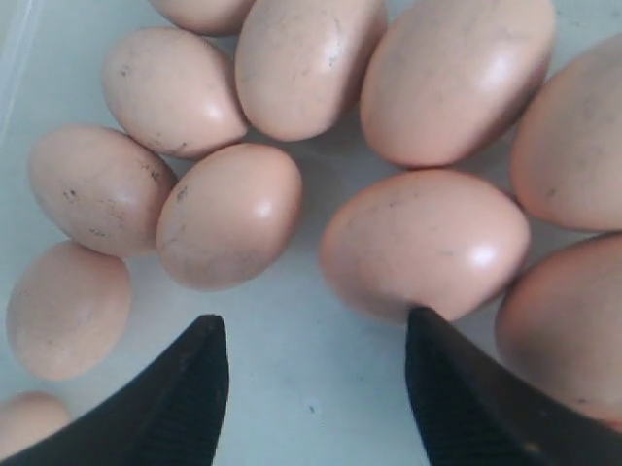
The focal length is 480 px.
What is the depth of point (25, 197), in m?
0.241
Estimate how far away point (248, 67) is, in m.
0.144
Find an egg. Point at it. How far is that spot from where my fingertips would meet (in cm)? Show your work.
Where the fingertips would meet: at (315, 349), depth ≈ 12.0 cm
Egg: at (424, 242), depth ≈ 11.7 cm
Ahead = object depth − fingertip depth = 11.7 − 12.0 = -0.3 cm
Right of the fingertips ≈ 2.7 cm
Down from the fingertips ≈ -2.7 cm
Distance = √(ahead² + right² + down²) = √((-0.3)² + 2.7² + (-2.7)²) = 3.8 cm
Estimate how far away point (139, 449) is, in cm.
6.6
